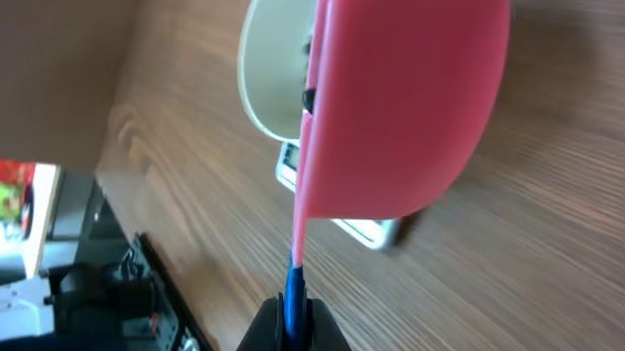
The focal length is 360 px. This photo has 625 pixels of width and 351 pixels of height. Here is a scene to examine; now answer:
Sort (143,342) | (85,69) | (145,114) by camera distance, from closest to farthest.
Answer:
1. (143,342)
2. (145,114)
3. (85,69)

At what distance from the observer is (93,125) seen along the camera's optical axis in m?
0.88

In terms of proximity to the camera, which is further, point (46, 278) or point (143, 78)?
point (143, 78)

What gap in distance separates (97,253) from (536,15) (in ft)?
8.62

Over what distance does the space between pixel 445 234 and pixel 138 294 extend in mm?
459

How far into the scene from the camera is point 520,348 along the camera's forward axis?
23.3 cm

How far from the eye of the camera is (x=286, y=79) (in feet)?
1.06

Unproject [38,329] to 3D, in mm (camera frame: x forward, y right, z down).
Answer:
(419, -336, 188)

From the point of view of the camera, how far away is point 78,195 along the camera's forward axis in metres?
2.11

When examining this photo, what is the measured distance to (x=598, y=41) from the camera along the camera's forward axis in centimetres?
22.5

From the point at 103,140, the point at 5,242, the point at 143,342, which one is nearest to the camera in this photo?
the point at 143,342

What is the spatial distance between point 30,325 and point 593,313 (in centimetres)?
55.5

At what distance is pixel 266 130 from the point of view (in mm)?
271

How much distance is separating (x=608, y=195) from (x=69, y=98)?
0.98 metres

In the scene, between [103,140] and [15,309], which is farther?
[103,140]

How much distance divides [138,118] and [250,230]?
0.46 metres

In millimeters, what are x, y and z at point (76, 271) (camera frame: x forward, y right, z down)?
(479, -327, 133)

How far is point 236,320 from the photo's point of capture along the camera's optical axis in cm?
43.9

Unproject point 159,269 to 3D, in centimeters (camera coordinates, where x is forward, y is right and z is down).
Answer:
(58.7, -25.5, 15.6)

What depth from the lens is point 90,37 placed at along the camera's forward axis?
796mm

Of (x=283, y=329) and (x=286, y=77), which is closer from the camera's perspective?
(x=283, y=329)

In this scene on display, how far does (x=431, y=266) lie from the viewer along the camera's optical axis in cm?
27.8

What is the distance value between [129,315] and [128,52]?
62.0 centimetres
